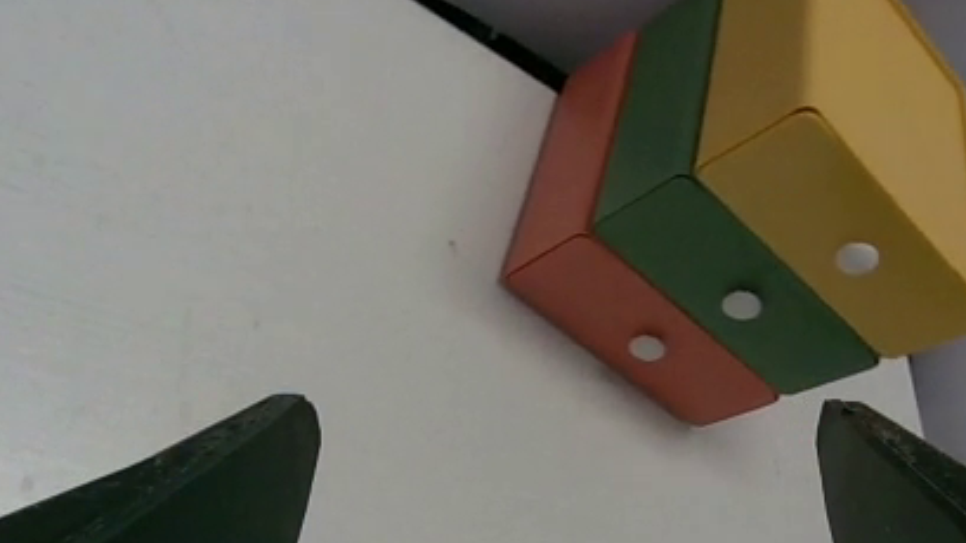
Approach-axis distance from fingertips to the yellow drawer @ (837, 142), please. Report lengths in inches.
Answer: 10.0 in.
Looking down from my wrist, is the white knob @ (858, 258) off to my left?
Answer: No.
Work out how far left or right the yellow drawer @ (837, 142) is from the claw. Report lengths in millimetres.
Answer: 116 mm to the right.
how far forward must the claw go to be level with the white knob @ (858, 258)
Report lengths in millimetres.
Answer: 244 mm.
